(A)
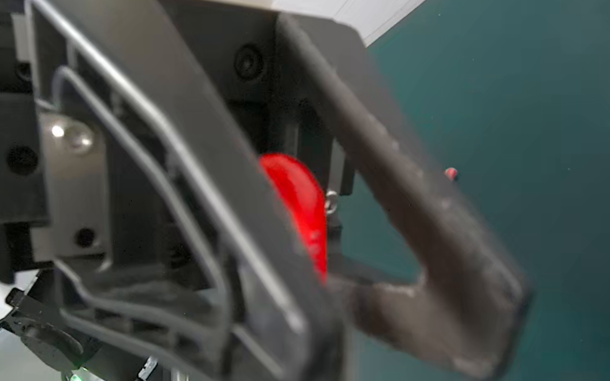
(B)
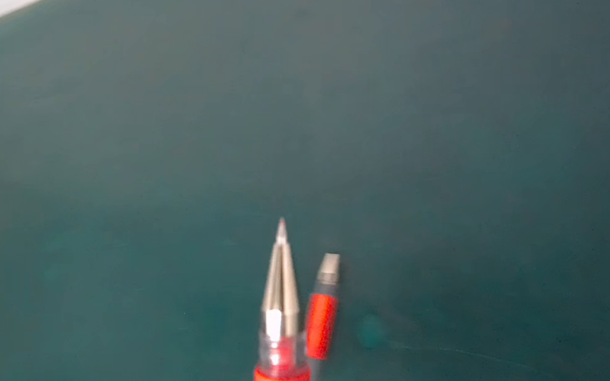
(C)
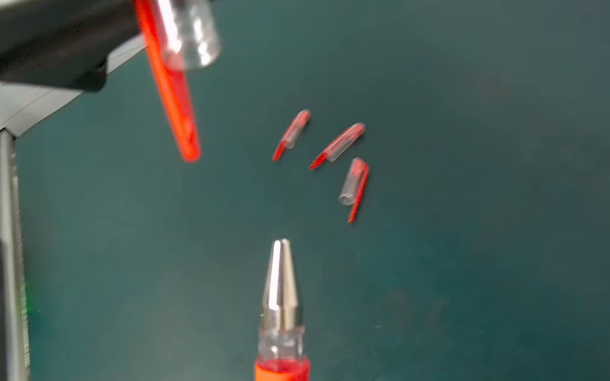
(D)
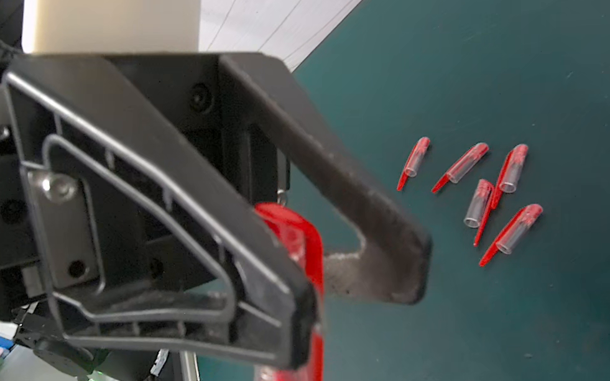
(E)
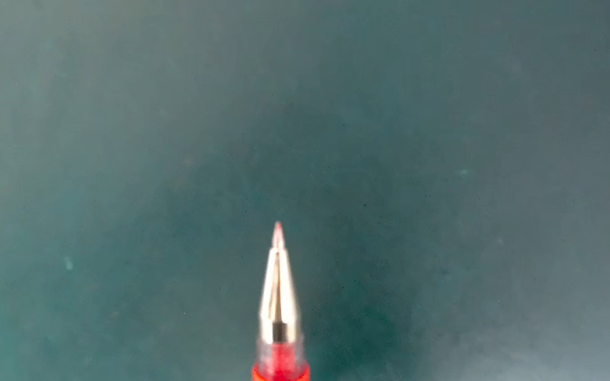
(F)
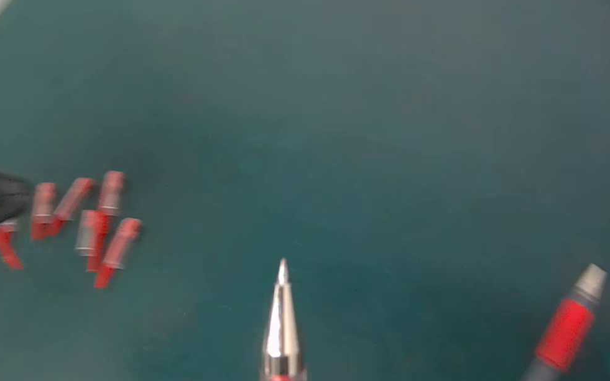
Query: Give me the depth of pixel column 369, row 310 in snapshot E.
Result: Roughly 11.4 centimeters from the viewpoint.
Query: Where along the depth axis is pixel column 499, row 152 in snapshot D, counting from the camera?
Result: Close to 34.4 centimeters.
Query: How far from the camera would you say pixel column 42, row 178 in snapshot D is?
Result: Depth: 10.5 centimeters.
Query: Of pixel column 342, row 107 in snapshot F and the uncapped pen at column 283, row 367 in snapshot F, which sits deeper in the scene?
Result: That would be pixel column 342, row 107 in snapshot F.
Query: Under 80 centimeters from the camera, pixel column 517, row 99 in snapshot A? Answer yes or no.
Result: Yes.
